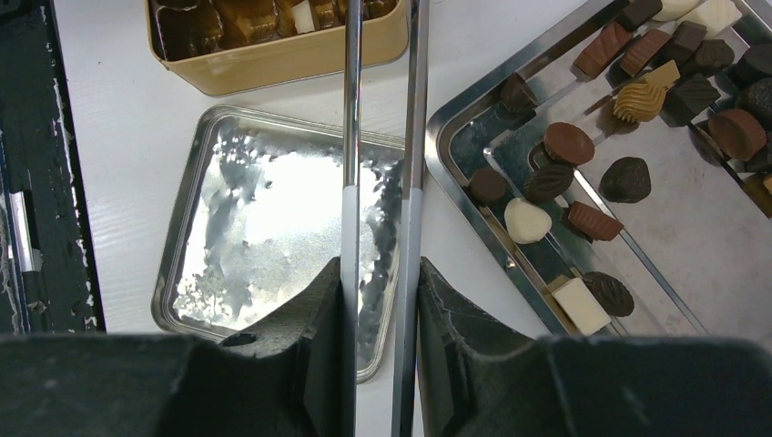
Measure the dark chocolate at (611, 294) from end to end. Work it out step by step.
True size: about 3.5 cm
Opposite edges: (594, 271), (627, 315)
Apparent size = sqrt((627 - 594)^2 + (315 - 271)^2) = 55 px
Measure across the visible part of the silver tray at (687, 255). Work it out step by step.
True size: about 16.6 cm
Opposite edges: (516, 285), (704, 151)
Apparent size = sqrt((704 - 516)^2 + (285 - 151)^2) = 231 px
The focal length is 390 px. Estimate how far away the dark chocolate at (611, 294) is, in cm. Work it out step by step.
Depth = focal length * true size / apparent size = 390 * 3.5 / 55 = 24.8 cm
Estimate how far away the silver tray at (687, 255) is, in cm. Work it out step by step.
Depth = focal length * true size / apparent size = 390 * 16.6 / 231 = 28.0 cm
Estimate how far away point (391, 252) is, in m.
0.30
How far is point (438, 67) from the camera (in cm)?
30.6
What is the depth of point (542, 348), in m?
0.04
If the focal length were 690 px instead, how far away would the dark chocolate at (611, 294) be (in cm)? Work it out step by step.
Depth = focal length * true size / apparent size = 690 * 3.5 / 55 = 43.9 cm
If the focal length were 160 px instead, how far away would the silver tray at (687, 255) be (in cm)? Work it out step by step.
Depth = focal length * true size / apparent size = 160 * 16.6 / 231 = 11.5 cm
